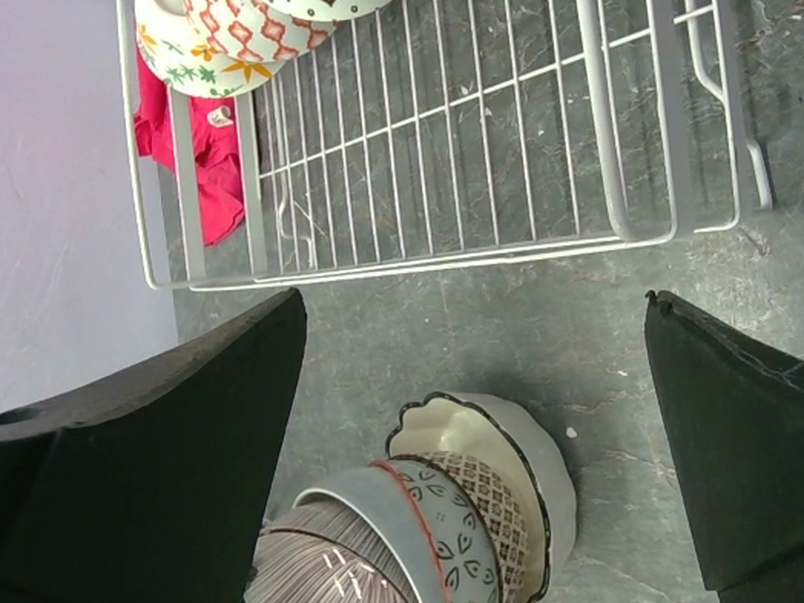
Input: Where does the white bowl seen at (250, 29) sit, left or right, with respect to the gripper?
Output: left
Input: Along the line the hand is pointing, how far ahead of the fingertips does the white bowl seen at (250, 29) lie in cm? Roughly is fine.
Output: around 25 cm
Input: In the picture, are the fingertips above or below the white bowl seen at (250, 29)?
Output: below
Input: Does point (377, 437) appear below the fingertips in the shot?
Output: yes
